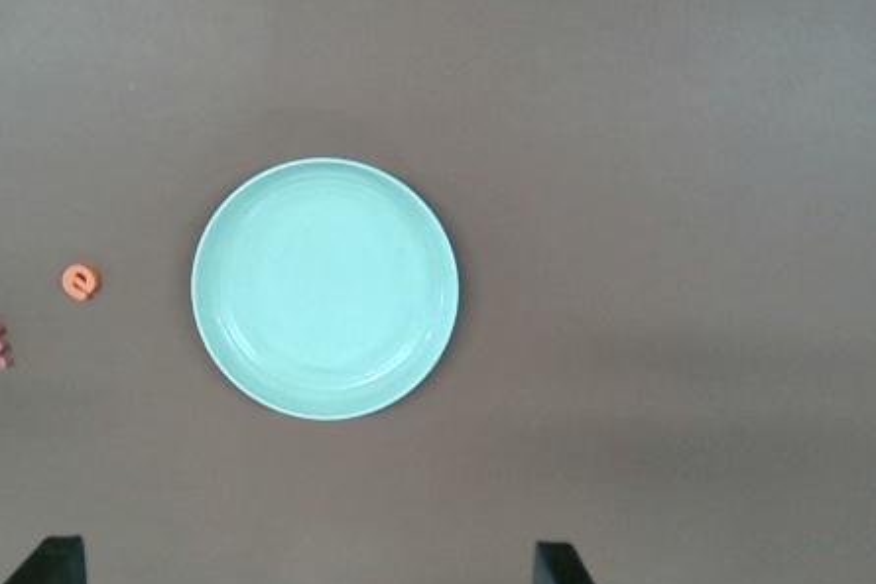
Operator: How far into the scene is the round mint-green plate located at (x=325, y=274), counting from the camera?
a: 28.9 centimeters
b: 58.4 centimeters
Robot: b
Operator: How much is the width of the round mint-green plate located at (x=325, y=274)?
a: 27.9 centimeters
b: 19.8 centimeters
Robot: b
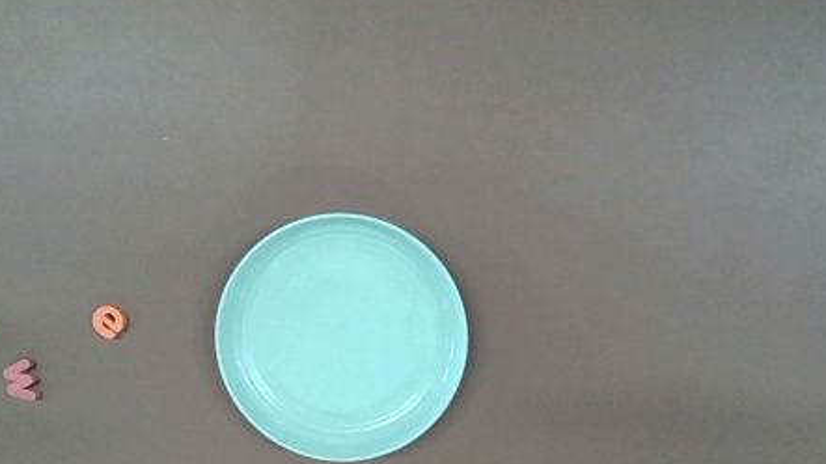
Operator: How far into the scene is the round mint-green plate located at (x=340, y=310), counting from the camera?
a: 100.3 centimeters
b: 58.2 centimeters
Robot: b
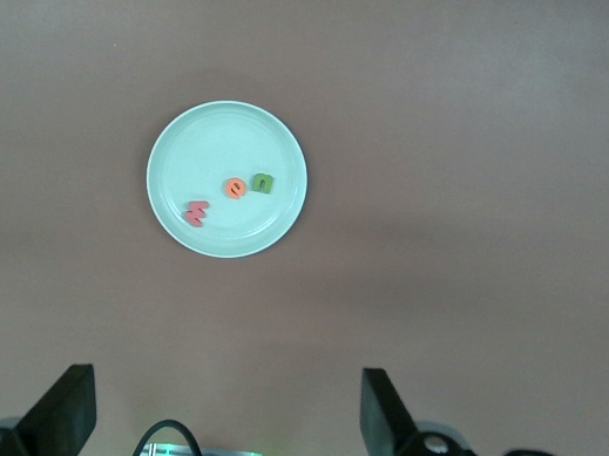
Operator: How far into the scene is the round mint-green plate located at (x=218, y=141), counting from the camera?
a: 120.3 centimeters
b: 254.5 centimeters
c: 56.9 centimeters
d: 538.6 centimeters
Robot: c
